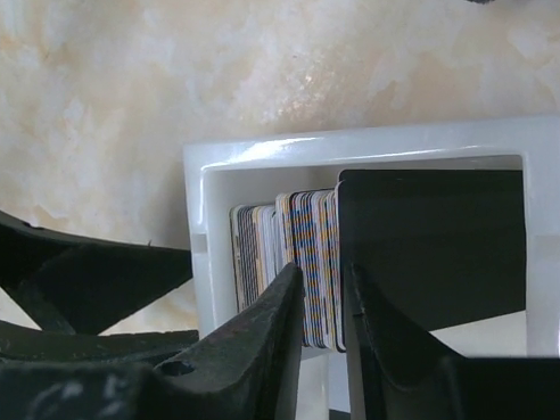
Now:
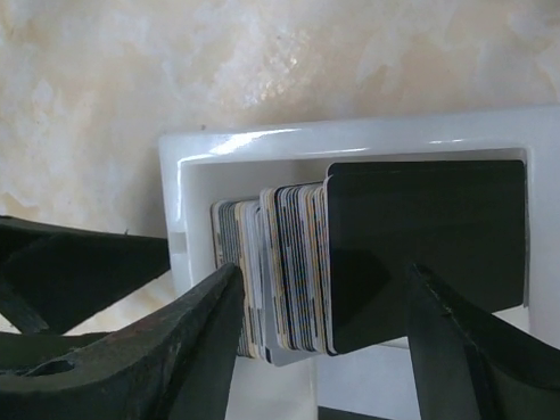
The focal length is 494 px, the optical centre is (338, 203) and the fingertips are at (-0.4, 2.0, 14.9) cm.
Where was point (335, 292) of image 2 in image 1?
[344, 291]
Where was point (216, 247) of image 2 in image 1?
[235, 249]
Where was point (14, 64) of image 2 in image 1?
[48, 85]
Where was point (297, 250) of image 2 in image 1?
[310, 252]
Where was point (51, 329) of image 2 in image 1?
[78, 332]
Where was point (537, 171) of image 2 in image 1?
[532, 177]
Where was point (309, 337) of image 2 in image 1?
[319, 334]
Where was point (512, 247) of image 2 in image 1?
[513, 253]
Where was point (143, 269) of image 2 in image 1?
[166, 278]
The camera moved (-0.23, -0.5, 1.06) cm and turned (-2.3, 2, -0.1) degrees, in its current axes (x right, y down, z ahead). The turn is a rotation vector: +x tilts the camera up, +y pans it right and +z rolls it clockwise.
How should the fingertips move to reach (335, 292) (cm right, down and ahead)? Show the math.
Same point in image 1: (344, 291)
Lens distortion: small
Without the rotation = (344, 291) rotated by (2.3, -2, 0.1) degrees = (327, 271)
Shift in y = 271 - 292 = -21 px
Pixels from centre = 271 - 203 = 68 px
Depth = (focal length * move down - pixels from centre * move ahead) / shift = (494 * (-0.5) - 68 * 1.06) / (-21) = (-247 - 72.08) / (-21) = -319.08 / (-21) = 15.2 cm
Right of the camera = (x - centre x) * depth / focal length = (335 - 338) * 15.2 / 494 = -0.1 cm
Down from the camera = (y - centre y) * depth / focal length = (292 - 203) * 15.2 / 494 = 2.7 cm
From the fingertips = (right, down, depth) - fingertips = (-0.1, 2.7, 15.2) - (-0.4, 2.0, 14.9) = (0.3, 0.7, 0.3) cm
Is that point where the fingertips would close? yes
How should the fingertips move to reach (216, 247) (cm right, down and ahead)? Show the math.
Same point in image 1: (235, 249)
Lens distortion: small
Without the rotation = (235, 249) rotated by (2.3, -2, 0.1) degrees = (217, 229)
Shift in y = 229 - 247 = -18 px
Pixels from centre = 229 - 203 = 26 px
Depth = (focal length * move down - pixels from centre * move ahead) / shift = (494 * (-0.5) - 26 * 1.06) / (-18) = (-247 - 27.56) / (-18) = -274.56 / (-18) = 15.3 cm
Right of the camera = (x - centre x) * depth / focal length = (216 - 338) * 15.3 / 494 = -3.8 cm
Down from the camera = (y - centre y) * depth / focal length = (247 - 203) * 15.3 / 494 = 1.4 cm
From the fingertips = (right, down, depth) - fingertips = (-3.8, 1.4, 15.3) - (-0.4, 2.0, 14.9) = (-3.4, -0.6, 0.4) cm
Is that point where the fingertips would close? maybe
